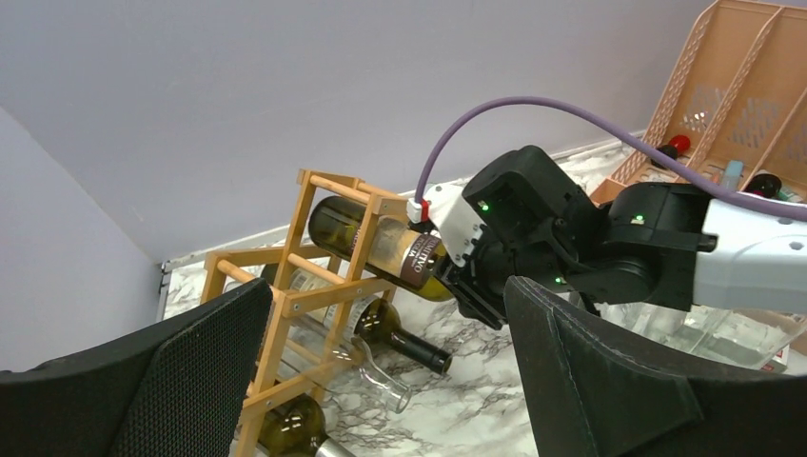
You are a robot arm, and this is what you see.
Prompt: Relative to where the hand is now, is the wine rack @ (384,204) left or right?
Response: left

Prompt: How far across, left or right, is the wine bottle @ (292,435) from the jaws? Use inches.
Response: left by 4.5 in

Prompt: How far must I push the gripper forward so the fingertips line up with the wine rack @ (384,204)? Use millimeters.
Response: roughly 247 mm

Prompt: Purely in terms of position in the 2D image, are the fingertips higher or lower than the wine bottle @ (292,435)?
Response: higher

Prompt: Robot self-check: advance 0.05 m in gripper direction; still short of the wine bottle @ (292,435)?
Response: no

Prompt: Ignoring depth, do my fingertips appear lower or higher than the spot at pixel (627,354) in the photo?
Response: higher

